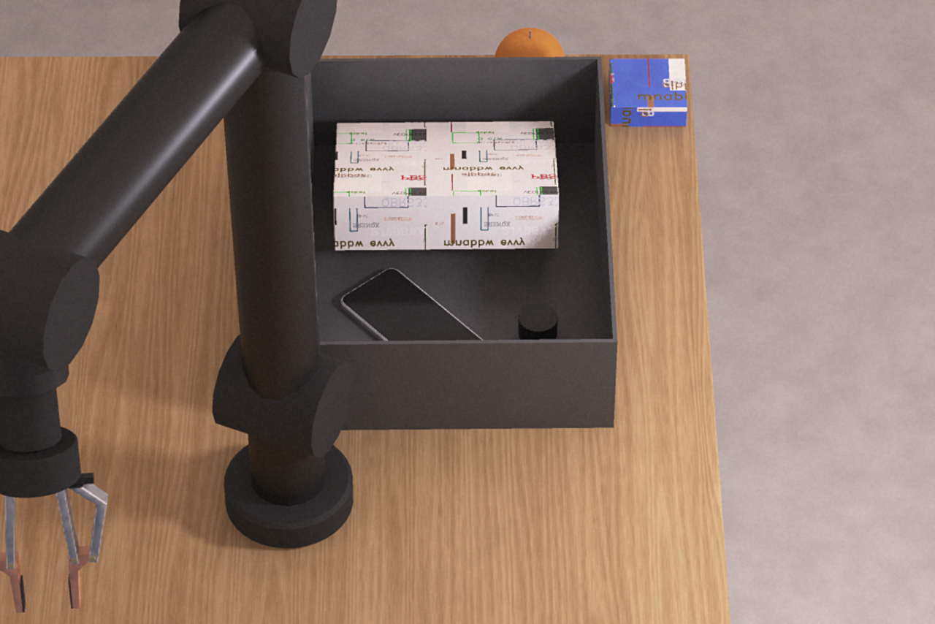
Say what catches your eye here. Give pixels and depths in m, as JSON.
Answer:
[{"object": "cap", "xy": [537, 322], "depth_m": 3.443}]

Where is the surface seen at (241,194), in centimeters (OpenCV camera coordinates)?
(-19.2, -10.0, 298.4)

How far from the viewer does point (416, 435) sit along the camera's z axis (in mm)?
3375

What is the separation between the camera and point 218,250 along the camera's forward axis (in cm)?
354.8

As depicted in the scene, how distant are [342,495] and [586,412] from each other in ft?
0.85

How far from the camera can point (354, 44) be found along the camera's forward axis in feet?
16.42

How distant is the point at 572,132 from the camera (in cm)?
364.3

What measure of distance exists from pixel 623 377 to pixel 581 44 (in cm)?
164.0

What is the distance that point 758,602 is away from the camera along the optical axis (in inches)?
169.14

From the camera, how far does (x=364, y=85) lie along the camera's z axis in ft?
11.78

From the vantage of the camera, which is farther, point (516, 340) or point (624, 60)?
point (624, 60)

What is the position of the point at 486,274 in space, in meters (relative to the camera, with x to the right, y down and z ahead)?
(0.019, -0.038, 3.521)

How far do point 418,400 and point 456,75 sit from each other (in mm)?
402

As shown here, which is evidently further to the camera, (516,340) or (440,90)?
(440,90)

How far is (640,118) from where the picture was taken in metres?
3.67

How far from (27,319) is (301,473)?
2.027 feet

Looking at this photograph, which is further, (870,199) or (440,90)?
(870,199)

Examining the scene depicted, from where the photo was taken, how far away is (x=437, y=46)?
500.2 centimetres
